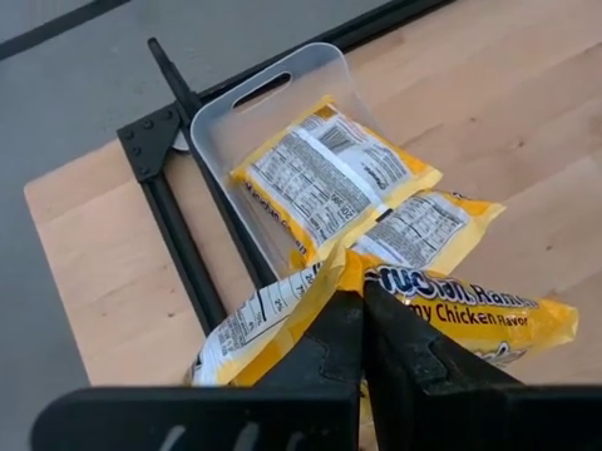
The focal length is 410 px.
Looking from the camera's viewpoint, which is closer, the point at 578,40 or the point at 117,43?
the point at 578,40

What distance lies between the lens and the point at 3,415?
122.3cm

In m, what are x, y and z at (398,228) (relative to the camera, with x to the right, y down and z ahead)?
(0.066, 0.002, 0.273)

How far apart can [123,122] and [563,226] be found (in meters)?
1.379

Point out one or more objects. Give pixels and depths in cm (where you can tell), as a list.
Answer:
- yellow noodle packet (474, 311): 12.0 cm
- clear tub (215, 123)

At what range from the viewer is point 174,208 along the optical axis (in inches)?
14.93

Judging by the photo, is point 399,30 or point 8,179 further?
point 8,179

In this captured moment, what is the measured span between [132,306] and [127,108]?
3.959 feet

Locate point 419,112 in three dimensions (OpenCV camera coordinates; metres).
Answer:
(0.116, -0.110, 0.389)

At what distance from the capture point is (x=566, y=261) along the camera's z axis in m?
0.342

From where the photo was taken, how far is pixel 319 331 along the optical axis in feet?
0.240

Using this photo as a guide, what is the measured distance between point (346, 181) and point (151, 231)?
19.9 centimetres

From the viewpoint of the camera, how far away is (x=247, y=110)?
407 millimetres

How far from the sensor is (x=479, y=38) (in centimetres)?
39.9

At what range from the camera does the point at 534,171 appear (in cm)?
36.3

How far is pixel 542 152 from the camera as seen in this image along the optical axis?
36.6 centimetres

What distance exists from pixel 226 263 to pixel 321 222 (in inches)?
4.36

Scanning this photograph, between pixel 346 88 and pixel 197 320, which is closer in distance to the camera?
pixel 197 320
